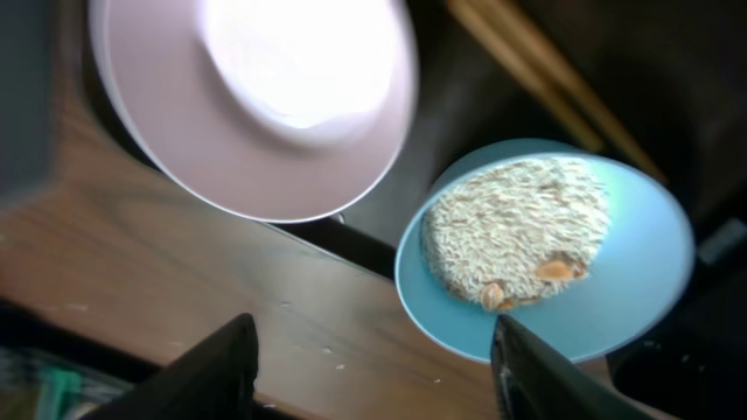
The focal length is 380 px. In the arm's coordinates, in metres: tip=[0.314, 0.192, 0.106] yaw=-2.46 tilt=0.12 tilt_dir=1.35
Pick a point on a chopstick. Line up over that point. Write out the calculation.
Chopstick: pixel (496, 22)
Where the gripper would land: (391, 169)
Error right in the image ≈ 0.040 m
Error up in the image ≈ 0.069 m
Image right, in the arm's axes = (cos(yaw), sin(yaw)) = (cos(-2.46), sin(-2.46)) = (-0.777, -0.630)
Image up, in the arm's axes = (-sin(yaw), cos(yaw)) = (0.630, -0.777)
Move = error right × image right + error up × image up = 0.040 × (-0.777, -0.630) + 0.069 × (0.630, -0.777) = (0.012, -0.079) m
Goal = tip + move = (0.314, 0.192) + (0.012, -0.079) = (0.326, 0.113) m
Length of the move = √(0.012² + (-0.079)²) = 0.080 m
Lined up before the move (within 0.02 m)? 0.080 ≥ 0.02, so no
